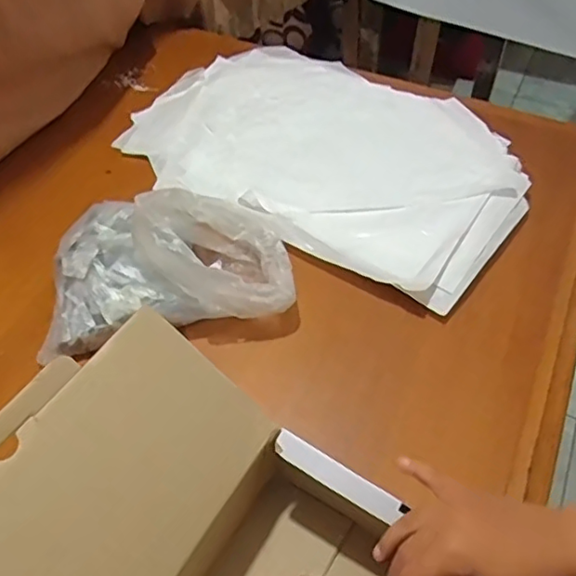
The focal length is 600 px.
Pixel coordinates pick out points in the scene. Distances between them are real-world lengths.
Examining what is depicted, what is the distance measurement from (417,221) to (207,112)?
0.337m

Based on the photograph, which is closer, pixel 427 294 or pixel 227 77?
pixel 427 294

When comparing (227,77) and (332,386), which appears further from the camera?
(227,77)

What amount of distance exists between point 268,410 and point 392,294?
18.6 centimetres

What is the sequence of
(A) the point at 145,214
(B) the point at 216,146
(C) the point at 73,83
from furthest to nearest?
(C) the point at 73,83, (B) the point at 216,146, (A) the point at 145,214

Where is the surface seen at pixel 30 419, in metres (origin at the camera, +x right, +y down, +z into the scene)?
(-0.169, 0.086, 0.393)

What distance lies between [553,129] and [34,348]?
29.49 inches

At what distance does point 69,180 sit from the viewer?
0.826 metres

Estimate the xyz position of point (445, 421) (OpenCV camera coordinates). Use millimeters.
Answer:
(159, 135, 607)

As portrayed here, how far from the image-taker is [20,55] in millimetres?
775

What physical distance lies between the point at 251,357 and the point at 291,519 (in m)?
0.180

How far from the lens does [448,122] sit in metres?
0.843

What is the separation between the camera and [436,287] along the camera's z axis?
0.663 metres

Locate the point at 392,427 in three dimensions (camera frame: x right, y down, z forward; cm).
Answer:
(10.7, 14.3, 61.3)

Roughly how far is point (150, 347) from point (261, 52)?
2.194 feet

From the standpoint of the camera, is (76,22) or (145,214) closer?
(145,214)

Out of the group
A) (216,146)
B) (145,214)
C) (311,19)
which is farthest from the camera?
(311,19)

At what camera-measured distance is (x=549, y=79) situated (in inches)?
86.75

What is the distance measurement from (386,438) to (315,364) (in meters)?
0.107

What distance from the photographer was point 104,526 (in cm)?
42.9

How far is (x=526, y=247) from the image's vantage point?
0.717 meters

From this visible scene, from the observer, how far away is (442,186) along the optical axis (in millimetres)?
764

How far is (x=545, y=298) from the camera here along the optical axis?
0.683 meters
